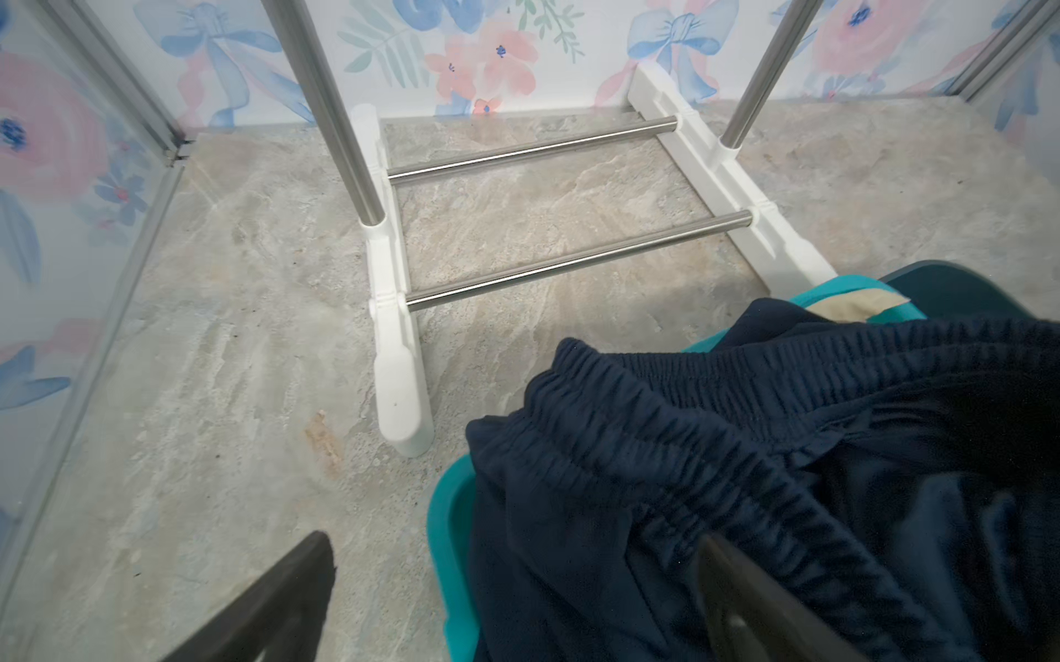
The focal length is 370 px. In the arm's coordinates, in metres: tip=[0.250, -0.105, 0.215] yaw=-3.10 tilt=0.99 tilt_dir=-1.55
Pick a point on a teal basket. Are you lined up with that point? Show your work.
Teal basket: pixel (454, 492)
Going straight down, the gripper lands at: (515, 560)
Error right in the image ≈ -0.033 m
Error up in the image ≈ 0.027 m
Image right, in the arm's axes = (cos(yaw), sin(yaw)) = (cos(-3.10), sin(-3.10)) = (-0.999, -0.042)
Image up, in the arm's axes = (-sin(yaw), cos(yaw)) = (0.042, -0.999)
Move = error right × image right + error up × image up = -0.033 × (-0.999, -0.042) + 0.027 × (0.042, -0.999) = (0.034, -0.026) m
Target = tip + move = (0.250, -0.105) + (0.034, -0.026) = (0.284, -0.131) m
Distance to move = √(0.034² + (-0.026)²) = 0.043 m
Lined up (within 0.02 m)? 0.043 ≥ 0.02, so no
